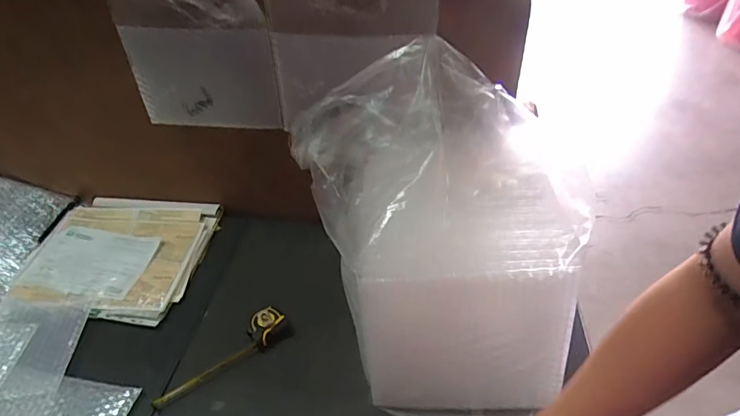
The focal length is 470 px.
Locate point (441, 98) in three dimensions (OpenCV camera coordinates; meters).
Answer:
(0.102, -0.157, 0.668)

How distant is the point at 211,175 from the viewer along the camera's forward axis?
929 mm

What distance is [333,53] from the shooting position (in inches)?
28.81

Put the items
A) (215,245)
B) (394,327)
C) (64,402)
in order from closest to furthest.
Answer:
(394,327) → (64,402) → (215,245)

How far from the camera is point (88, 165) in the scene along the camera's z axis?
3.116ft

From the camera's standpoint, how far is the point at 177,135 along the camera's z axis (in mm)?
860

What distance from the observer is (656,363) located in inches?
14.83

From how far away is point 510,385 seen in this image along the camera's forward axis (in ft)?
1.99

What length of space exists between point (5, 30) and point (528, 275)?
90.0 centimetres

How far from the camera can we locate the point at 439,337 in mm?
575

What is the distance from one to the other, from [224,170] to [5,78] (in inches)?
16.10

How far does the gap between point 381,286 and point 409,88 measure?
0.30m

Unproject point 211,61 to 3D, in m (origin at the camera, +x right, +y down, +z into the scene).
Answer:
(-0.251, -0.233, 0.738)

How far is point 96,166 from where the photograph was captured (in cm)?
94.9

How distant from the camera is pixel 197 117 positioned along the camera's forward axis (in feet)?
2.68

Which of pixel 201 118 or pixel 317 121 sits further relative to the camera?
pixel 201 118

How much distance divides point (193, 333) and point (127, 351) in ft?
0.32

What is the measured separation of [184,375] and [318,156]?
0.39 m

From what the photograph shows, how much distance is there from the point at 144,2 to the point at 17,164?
516 millimetres

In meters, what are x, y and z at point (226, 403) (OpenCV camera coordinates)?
(-0.205, 0.280, 0.662)

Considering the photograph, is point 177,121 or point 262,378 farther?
point 177,121

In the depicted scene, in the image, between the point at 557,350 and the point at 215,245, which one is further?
the point at 215,245

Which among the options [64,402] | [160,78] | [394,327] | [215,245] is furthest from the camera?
[215,245]
